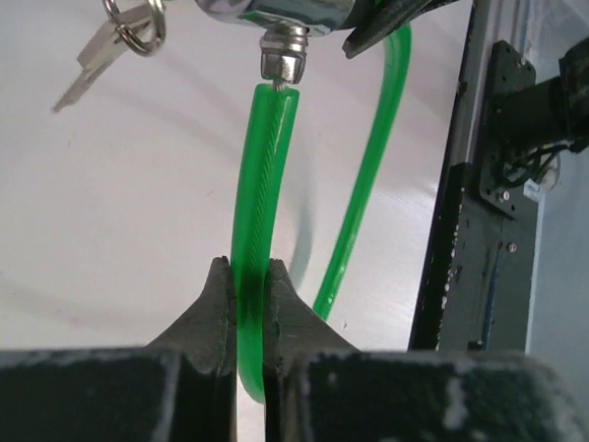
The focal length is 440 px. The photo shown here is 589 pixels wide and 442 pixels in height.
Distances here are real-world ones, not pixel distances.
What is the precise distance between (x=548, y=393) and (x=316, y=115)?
1.117 ft

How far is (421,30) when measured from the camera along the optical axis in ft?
1.473

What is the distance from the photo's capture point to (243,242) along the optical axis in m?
0.122

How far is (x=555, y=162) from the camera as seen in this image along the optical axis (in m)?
0.537

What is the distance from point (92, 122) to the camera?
263 millimetres

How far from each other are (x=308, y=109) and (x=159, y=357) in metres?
0.339

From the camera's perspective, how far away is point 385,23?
5.14 inches

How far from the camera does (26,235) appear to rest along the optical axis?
0.235m

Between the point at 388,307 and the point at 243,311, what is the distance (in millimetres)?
295

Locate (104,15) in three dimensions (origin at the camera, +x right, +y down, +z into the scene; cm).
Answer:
(-12.6, -13.6, 27.6)

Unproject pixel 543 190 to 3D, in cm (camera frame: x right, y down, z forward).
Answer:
(28.0, -3.5, 51.4)

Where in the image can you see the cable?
(262, 174)

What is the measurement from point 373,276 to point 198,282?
15.2cm

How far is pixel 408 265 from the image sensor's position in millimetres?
392

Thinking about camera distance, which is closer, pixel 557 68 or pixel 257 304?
pixel 257 304

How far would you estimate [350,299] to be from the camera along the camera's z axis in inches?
13.88

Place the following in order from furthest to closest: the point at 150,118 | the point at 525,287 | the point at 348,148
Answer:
the point at 525,287 > the point at 348,148 > the point at 150,118
